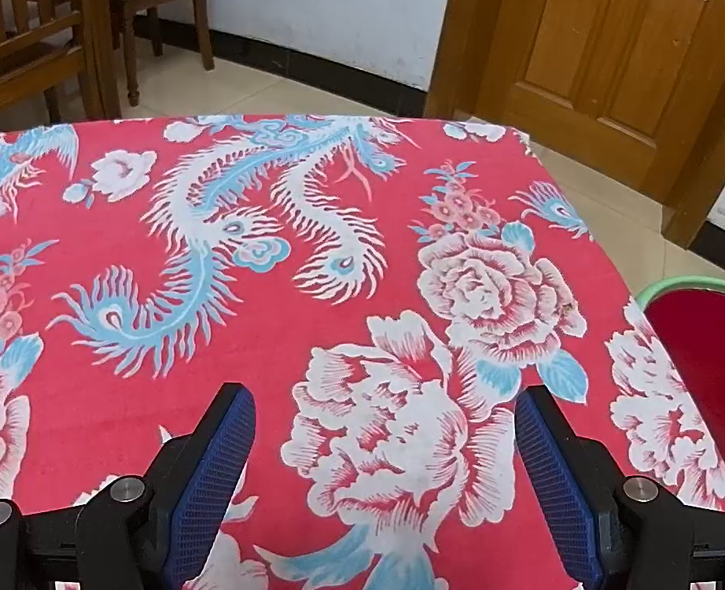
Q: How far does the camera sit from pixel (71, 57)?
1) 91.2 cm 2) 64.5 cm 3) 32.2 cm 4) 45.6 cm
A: 1
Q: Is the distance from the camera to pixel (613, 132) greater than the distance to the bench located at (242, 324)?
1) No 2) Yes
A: 2
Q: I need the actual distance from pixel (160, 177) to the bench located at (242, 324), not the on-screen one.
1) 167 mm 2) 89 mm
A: 1
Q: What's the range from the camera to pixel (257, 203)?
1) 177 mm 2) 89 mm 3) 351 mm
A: 3
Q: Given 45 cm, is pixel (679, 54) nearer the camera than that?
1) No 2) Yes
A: 1
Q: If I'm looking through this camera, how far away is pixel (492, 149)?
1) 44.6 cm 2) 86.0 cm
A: 1
